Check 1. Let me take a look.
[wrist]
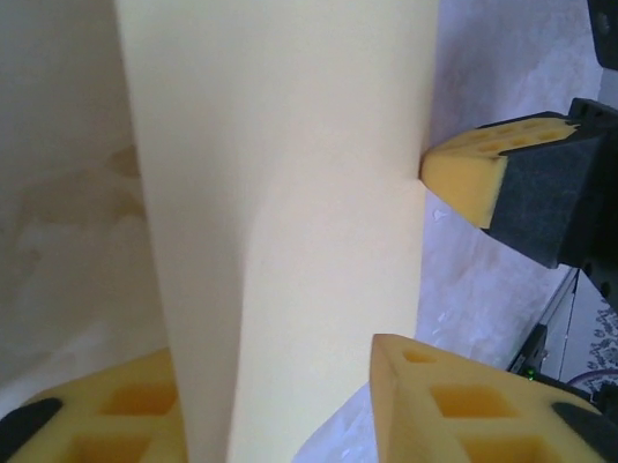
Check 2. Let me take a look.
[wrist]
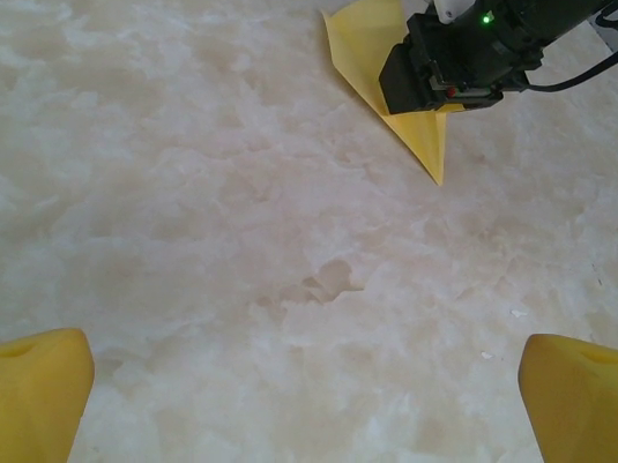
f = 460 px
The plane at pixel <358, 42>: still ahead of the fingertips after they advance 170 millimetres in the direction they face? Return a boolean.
True

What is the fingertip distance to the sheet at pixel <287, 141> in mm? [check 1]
69 millimetres.

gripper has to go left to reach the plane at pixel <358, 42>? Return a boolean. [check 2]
False

